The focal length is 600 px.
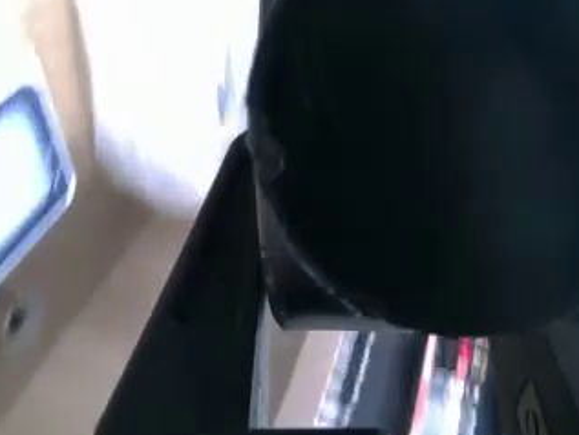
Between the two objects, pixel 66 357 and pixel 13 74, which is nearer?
pixel 13 74

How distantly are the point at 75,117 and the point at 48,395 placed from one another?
24.6 cm

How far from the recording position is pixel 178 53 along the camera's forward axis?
43.3 centimetres

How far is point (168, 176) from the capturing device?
21.00 inches

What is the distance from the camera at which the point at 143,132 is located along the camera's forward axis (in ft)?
1.65

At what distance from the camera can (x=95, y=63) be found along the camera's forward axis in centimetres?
47.2

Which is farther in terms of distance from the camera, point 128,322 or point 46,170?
point 128,322

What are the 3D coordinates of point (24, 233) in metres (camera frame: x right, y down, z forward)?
(-0.156, 0.009, 0.361)

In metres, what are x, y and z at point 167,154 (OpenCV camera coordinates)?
(-0.103, -0.054, 0.508)

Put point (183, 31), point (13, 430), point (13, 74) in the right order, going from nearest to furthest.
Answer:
point (13, 74) < point (183, 31) < point (13, 430)

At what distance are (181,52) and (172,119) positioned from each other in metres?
0.06

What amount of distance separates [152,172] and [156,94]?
94 mm

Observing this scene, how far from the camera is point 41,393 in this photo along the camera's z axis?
0.54m

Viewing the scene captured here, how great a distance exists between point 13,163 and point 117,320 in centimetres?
30.8

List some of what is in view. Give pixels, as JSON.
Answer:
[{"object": "pack", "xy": [477, 86]}]

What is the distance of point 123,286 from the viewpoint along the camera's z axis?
635 mm

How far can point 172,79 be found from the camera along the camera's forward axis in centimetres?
45.0

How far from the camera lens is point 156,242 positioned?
683mm
